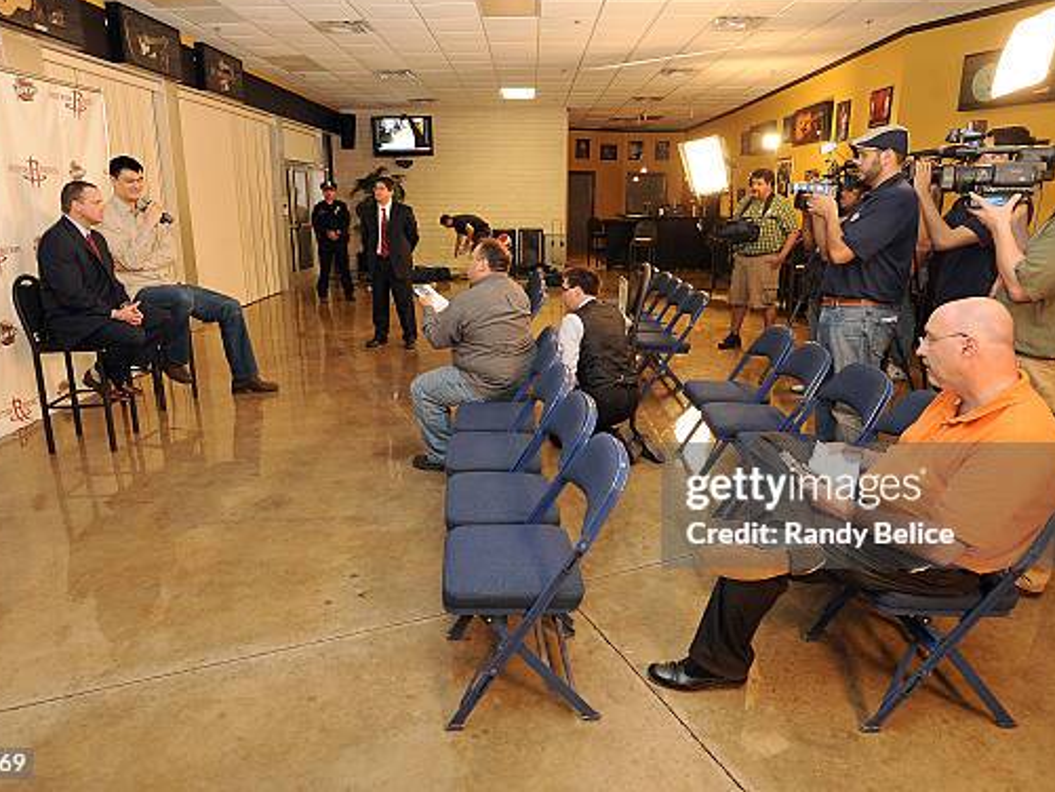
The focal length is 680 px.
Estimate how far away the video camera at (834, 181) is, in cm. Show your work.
Endpoints: (793, 187), (863, 187)
True size ≈ 36.3 cm
Size in the image = 863 − 793 = 70 px
Distance from the camera = focal length × true size / size in the image = 680 × 36.3 / 70 = 352.6 cm
